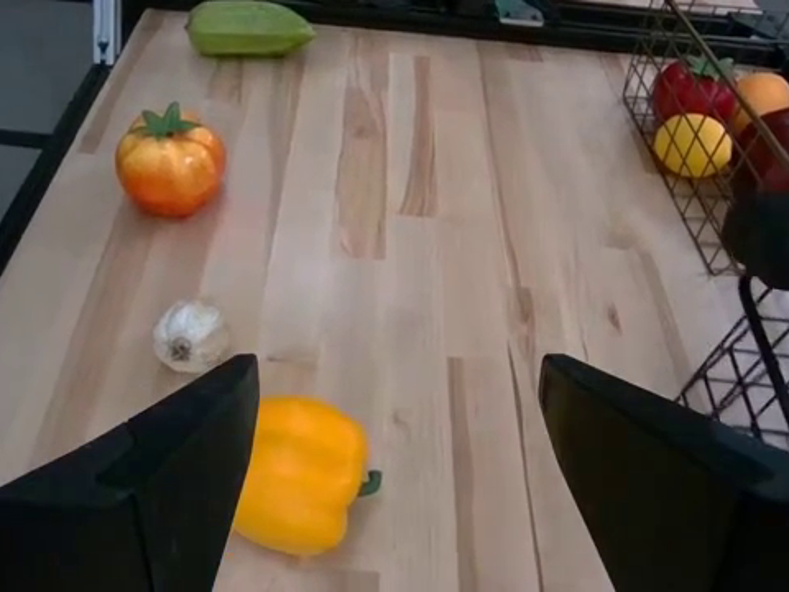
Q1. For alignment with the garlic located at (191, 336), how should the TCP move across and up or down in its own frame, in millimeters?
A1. The alignment correction needed for the garlic located at (191, 336) in the gripper's frame is 113 millimeters to the left and 80 millimeters down.

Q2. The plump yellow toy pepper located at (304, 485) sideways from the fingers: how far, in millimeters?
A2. 38 millimeters to the left to line up with the plump yellow toy pepper located at (304, 485).

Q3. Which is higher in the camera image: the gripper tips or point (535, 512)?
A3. In the camera image, the gripper tips appear higher than point (535, 512).

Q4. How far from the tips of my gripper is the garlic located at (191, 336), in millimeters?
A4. About 237 millimeters straight-line.

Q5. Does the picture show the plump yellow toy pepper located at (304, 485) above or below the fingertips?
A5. In the picture, the plump yellow toy pepper located at (304, 485) is below the fingertips.

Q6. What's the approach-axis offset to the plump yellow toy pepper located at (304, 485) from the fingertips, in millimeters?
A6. The plump yellow toy pepper located at (304, 485) is 106 millimeters ahead.

